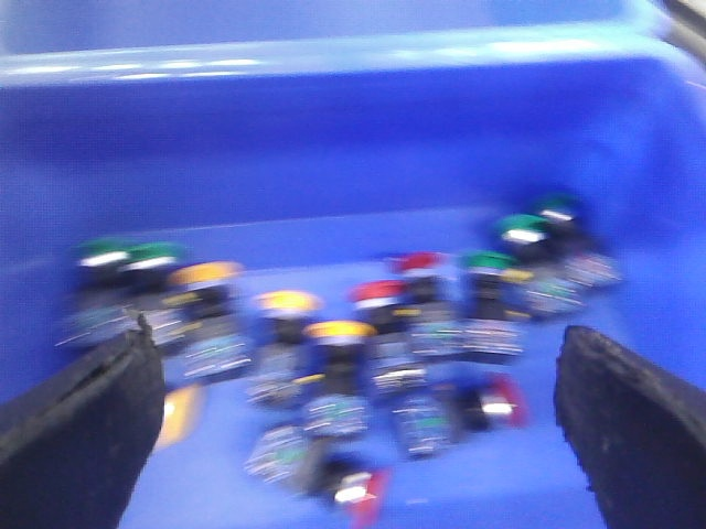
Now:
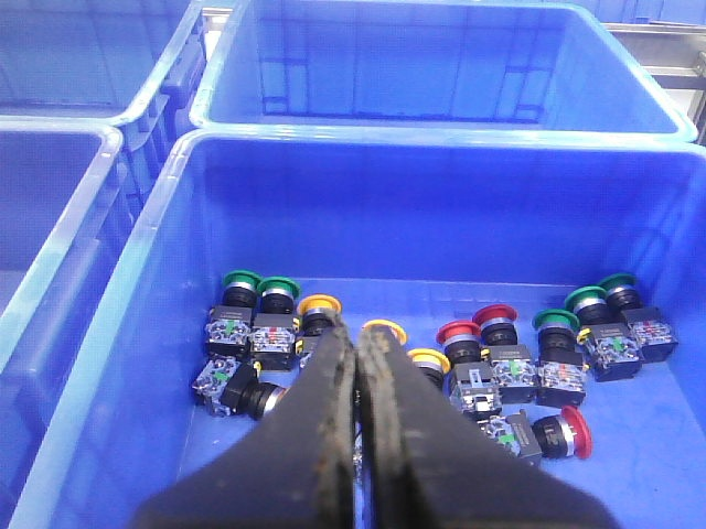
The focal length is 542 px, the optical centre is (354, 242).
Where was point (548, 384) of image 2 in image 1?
[478, 347]
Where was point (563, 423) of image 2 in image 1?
[492, 396]
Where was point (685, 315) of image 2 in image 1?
[637, 245]
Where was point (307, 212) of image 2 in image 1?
[169, 162]
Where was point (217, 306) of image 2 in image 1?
[73, 293]
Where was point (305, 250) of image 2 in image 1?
[180, 202]
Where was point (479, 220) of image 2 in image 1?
[395, 152]
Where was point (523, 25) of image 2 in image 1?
out of view
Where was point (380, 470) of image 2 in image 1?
on the gripper
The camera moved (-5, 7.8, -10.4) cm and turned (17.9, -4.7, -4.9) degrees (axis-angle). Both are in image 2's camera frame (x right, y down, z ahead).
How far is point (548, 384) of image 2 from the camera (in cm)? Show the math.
Match in image 1: (478, 347)
Lens distortion: small
Without the rotation = (478, 347) rotated by (-17.9, 4.7, 4.9) degrees = (526, 560)
Parallax in y = 560 − 384 = 176 px
Pixels from centre = 560 − 242 = 318 px
Depth = (focal length × move down − pixels from centre × move ahead) ÷ parallax = (542 × 7.8 − 318 × (-10.4)) ÷ 176 = (4227.6 − (-3307.2)) ÷ 176 = 7534.8 ÷ 176 = 42.8 cm
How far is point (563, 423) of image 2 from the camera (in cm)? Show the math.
Match in image 1: (492, 396)
Lens distortion: small
Without the rotation = (492, 396) rotated by (-17.9, 4.7, 4.9) degrees = (543, 628)
Parallax in y = 628 − 423 = 205 px
Pixels from centre = 628 − 242 = 386 px
Depth = (focal length × move down − pixels from centre × move ahead) ÷ parallax = (542 × 7.8 − 386 × (-10.4)) ÷ 205 = (4227.6 − (-4014.4)) ÷ 205 = 8242 ÷ 205 = 40.2 cm
